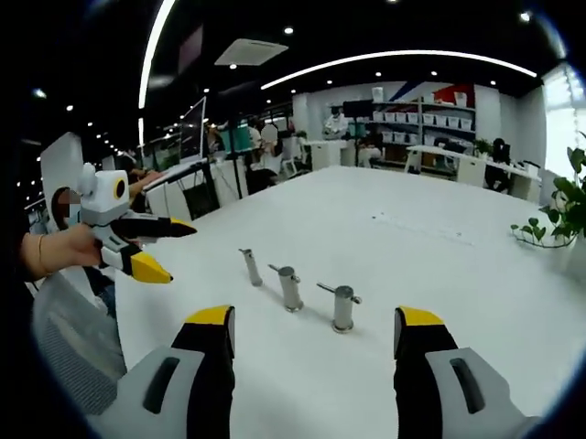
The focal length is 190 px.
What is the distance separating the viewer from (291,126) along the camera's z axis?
230.02 inches

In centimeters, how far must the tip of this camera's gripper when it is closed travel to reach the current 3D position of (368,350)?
11.5

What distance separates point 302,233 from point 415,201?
0.385 meters

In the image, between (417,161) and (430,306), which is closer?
(430,306)

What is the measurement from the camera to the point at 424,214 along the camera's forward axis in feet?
1.496

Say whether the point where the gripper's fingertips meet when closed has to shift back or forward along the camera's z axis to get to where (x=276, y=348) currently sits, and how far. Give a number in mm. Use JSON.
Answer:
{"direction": "forward", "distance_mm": 64}

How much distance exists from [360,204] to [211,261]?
0.425 meters

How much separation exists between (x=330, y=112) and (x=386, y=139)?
1958 mm

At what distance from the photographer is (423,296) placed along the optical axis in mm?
227

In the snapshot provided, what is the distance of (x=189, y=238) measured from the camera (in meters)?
0.459

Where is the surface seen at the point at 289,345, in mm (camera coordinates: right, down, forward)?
(-18, 142, 193)

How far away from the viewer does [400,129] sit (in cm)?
433.6

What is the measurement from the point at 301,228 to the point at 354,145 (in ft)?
12.706

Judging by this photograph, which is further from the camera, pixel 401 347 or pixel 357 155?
pixel 357 155

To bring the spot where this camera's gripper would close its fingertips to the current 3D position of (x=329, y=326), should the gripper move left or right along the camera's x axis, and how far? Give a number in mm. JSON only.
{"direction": "right", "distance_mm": 25}

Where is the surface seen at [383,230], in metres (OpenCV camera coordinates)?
(0.174, 0.015, 0.409)

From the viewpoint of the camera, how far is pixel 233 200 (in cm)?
215.0

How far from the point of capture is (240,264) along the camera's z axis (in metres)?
0.346

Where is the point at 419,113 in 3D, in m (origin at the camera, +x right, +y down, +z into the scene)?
(2.926, -2.809, 3.732)

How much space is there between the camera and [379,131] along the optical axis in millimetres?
4732

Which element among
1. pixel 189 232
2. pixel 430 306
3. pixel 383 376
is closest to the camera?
pixel 383 376

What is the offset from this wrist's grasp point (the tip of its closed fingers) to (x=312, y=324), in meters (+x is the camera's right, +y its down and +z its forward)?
(0.005, 0.064, 0.094)

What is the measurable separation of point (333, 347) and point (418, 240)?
0.925ft

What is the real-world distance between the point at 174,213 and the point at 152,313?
192.1cm

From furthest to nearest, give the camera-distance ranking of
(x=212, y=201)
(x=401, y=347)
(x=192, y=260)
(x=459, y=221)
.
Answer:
1. (x=212, y=201)
2. (x=459, y=221)
3. (x=192, y=260)
4. (x=401, y=347)

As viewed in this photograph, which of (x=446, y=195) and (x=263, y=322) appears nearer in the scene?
(x=263, y=322)

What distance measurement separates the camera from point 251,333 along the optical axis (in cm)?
21.0
